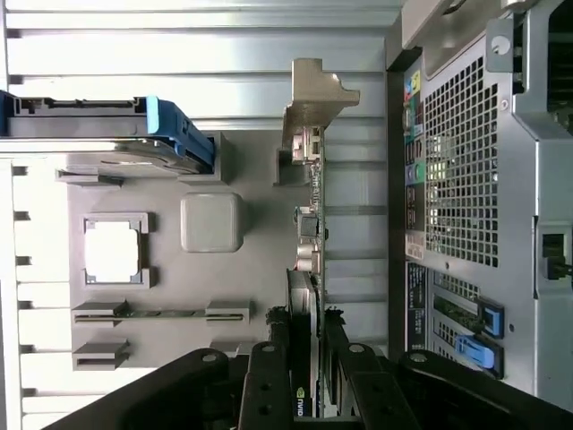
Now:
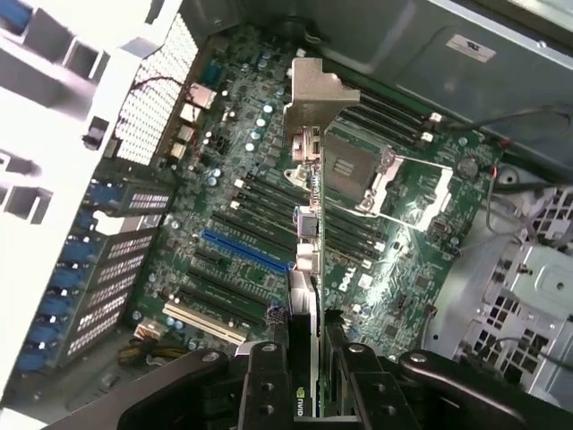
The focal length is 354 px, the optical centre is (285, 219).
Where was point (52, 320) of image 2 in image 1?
out of view
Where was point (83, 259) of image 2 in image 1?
hidden
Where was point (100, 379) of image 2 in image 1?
out of view
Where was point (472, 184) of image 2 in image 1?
out of view
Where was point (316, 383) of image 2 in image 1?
moved
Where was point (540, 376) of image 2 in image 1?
out of view
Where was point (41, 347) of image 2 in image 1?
out of view
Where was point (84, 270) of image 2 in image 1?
hidden
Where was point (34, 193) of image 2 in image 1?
hidden
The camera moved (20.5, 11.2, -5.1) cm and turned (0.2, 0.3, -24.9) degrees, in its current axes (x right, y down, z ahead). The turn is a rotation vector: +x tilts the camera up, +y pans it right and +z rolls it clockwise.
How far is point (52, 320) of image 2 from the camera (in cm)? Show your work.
Same point in image 1: out of view, so can't triangulate
Depth: about 24.1 cm
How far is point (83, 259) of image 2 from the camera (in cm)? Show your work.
Same point in image 1: hidden, so can't triangulate
Depth: about 23.8 cm
